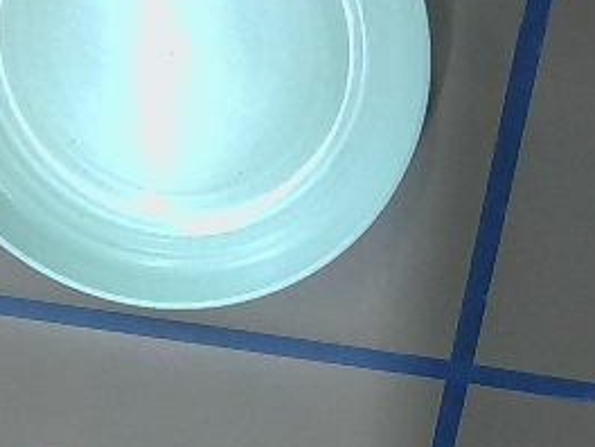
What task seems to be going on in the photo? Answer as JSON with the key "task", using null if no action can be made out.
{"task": null}
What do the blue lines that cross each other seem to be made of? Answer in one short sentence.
They seem to be made of strips of tape.
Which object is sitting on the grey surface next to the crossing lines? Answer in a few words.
a pale turquoise plate
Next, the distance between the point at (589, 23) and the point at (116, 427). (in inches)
10.5 inches.
